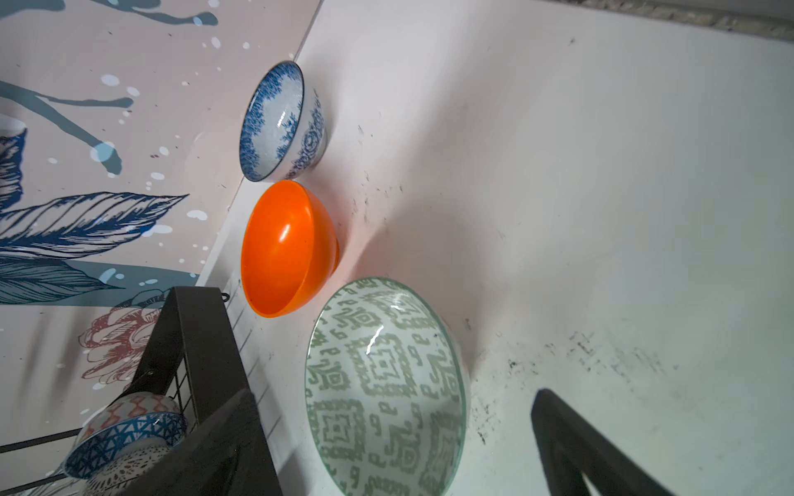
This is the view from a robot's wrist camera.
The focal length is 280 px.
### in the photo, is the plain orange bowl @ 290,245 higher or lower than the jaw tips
Higher.

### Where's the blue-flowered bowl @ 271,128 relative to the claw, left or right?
Left.

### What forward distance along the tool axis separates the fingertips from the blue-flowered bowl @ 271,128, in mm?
292 millimeters.

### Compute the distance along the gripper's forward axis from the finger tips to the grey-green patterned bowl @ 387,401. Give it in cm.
7.3 centimeters.

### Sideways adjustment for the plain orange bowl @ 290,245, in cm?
Left 10.9 centimeters.

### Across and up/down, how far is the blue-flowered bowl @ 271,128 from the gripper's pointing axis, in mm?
Left 151 millimeters and up 56 millimeters.

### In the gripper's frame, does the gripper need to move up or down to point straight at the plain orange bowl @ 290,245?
Down.

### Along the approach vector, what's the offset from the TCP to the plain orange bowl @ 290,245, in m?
0.193 meters.

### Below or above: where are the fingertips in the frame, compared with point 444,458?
Above.

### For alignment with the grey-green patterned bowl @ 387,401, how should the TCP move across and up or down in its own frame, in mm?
Left 7 millimeters and down 101 millimeters.

